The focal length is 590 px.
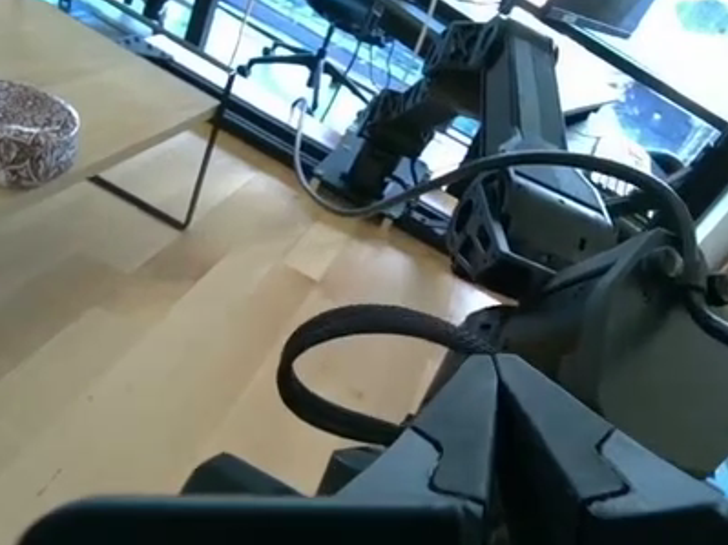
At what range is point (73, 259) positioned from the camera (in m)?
0.545

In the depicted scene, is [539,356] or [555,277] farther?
[555,277]

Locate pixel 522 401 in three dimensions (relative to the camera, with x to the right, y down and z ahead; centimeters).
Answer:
(2.2, 1.8, 8.1)

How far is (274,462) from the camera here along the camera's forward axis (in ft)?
1.528

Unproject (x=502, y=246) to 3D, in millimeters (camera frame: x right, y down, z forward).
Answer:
(58, -11, 240)

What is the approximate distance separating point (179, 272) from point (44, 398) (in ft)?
0.585

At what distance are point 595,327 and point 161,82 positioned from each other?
465mm

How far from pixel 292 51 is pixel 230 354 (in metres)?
2.847

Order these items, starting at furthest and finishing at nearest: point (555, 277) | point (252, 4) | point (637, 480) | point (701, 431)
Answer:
point (252, 4) → point (555, 277) → point (701, 431) → point (637, 480)

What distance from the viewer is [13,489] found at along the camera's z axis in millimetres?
384

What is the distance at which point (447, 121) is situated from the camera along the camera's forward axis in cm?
59.0

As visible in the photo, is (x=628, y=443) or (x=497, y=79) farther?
(x=497, y=79)

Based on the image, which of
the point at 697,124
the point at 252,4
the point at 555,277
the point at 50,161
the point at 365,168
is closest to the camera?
the point at 555,277

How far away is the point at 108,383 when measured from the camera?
46.5 cm

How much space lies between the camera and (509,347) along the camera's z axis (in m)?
0.223

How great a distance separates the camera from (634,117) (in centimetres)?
340.4

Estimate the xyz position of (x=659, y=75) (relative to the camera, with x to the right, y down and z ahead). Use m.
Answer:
(1.776, -1.187, 3.357)

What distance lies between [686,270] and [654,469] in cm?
15.4

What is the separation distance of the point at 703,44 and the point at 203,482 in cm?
391.1

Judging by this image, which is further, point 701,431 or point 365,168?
point 365,168

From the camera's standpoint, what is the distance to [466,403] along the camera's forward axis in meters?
0.080

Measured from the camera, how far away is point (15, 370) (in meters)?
0.445

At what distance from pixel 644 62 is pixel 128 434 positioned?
3.734 meters
